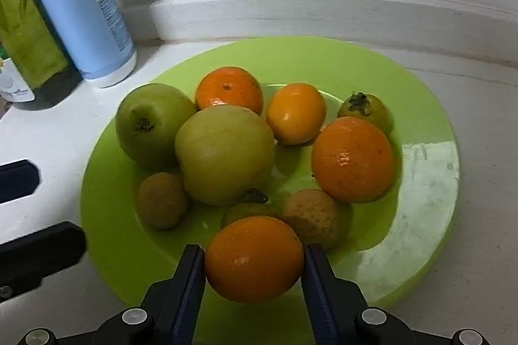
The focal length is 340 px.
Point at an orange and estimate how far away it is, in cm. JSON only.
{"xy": [253, 257], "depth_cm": 10.5}
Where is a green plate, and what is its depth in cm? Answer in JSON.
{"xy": [427, 170], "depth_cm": 15.4}
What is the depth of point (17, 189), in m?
0.137
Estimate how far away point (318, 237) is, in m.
0.138
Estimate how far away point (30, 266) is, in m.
0.091
